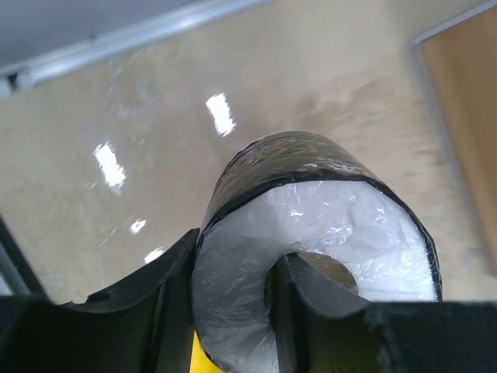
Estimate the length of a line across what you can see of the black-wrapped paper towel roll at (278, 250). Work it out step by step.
Actual span ≈ 7.9 cm
Opposite edges: (192, 289), (398, 198)
Span in the image = √((398 - 192)² + (289 - 198)²) = 225 px
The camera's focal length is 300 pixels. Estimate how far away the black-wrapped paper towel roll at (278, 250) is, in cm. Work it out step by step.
Distance = focal length · actual span / span in the image = 300 · 7.9 / 225 = 10.5 cm
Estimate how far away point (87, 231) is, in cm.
27.4
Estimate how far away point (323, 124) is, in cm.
31.0
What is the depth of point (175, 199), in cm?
28.8
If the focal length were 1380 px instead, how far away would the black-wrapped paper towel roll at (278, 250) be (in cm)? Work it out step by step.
Distance = focal length · actual span / span in the image = 1380 · 7.9 / 225 = 48.5 cm
